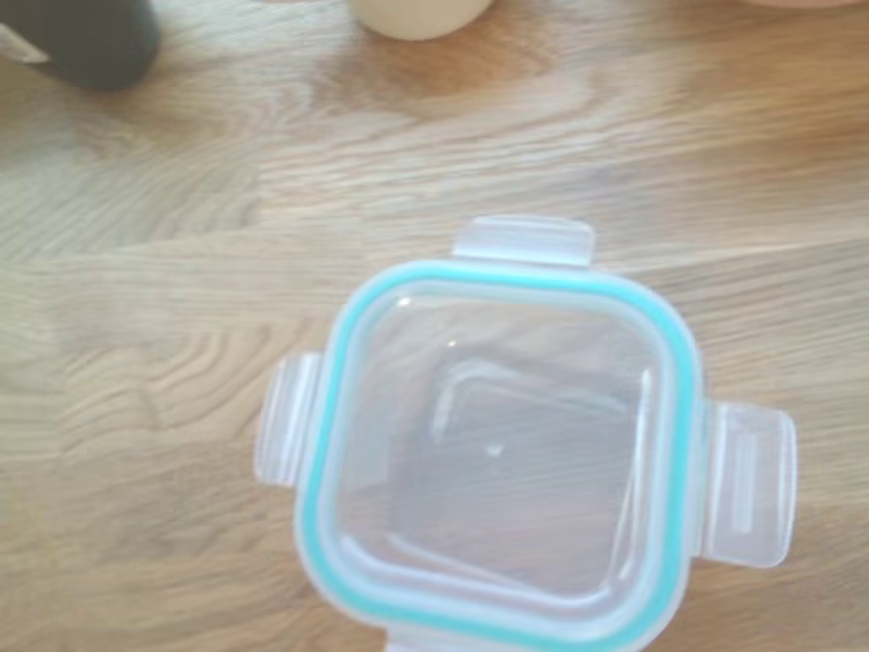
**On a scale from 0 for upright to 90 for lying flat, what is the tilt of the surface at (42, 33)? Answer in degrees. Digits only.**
11

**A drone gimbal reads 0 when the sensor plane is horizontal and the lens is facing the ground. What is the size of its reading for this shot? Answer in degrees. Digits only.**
22

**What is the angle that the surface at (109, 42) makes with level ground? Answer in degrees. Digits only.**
86

